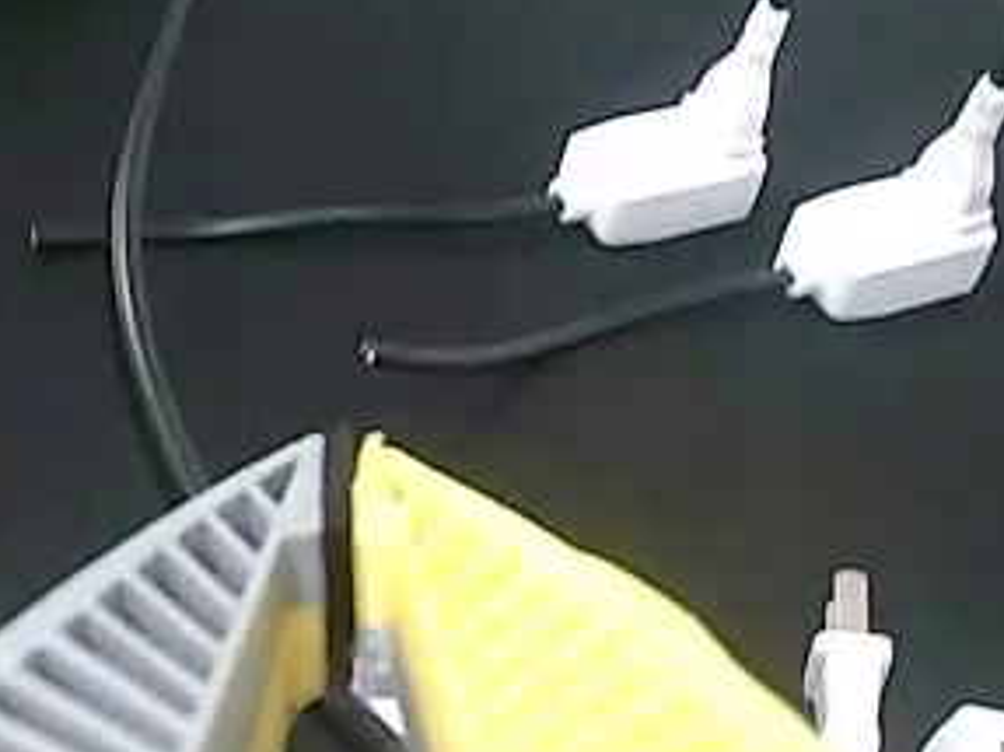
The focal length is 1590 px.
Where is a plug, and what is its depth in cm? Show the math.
Position in the image: (669, 173)
Edges: (668, 107), (745, 215)
Span in pixels = √((745 - 668)² + (215 - 107)²) = 133 px
Real span ≈ 3.5 cm
Depth = focal length · real span / span in pixels = 1590 · 3.5 / 133 = 41.8 cm
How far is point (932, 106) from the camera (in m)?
0.471
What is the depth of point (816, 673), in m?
0.301
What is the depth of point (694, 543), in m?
0.336
